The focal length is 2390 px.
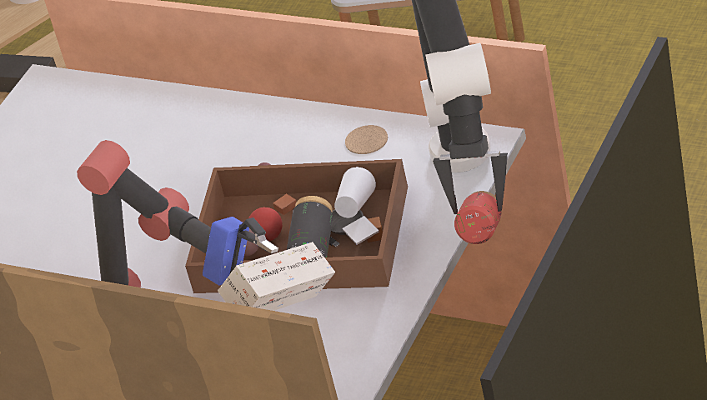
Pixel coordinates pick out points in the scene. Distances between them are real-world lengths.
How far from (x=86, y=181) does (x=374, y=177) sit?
2.351 ft

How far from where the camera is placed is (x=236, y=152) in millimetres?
5100

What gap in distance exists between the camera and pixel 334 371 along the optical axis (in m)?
4.535

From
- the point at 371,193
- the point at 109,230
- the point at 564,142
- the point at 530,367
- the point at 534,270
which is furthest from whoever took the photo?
the point at 564,142

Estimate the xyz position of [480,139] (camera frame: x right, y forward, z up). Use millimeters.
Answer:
(238, 4462, 113)

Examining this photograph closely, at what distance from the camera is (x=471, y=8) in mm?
6599

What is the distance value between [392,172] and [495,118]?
1.297ft

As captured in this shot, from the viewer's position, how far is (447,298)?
5.636 meters

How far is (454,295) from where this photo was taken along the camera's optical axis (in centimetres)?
561.7

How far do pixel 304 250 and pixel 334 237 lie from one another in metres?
0.386

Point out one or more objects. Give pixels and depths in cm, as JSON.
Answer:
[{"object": "coaster", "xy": [366, 139], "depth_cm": 504.5}, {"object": "cup", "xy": [354, 191], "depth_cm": 479.3}]

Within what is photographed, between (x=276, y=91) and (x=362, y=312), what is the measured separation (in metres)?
0.906

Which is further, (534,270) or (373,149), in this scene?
(534,270)

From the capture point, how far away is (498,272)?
5.502 metres

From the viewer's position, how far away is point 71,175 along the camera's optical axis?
5.143 meters

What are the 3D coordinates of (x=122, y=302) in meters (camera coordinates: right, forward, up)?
(-0.417, 4.323, -0.185)

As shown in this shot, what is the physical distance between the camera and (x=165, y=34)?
17.800 feet

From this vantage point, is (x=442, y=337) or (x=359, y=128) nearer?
(x=359, y=128)
